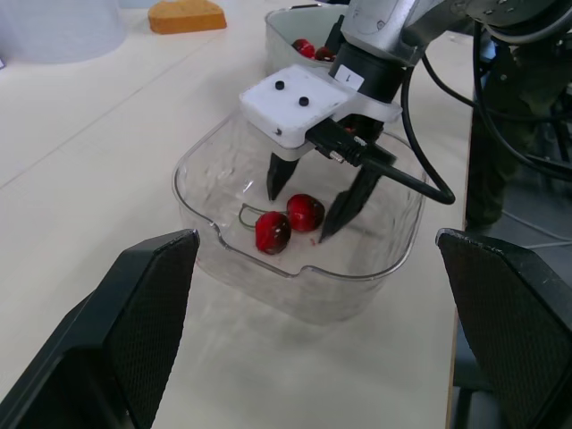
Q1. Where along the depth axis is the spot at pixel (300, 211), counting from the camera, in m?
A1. I'd say 0.278 m.

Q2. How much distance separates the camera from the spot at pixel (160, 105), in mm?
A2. The depth is 405 mm.

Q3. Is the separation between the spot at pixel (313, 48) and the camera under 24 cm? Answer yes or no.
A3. no

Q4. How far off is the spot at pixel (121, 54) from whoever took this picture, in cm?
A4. Somewhere near 48.5 cm.

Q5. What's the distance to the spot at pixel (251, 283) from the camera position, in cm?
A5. That's 24.9 cm.

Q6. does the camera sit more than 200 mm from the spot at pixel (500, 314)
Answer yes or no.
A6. no

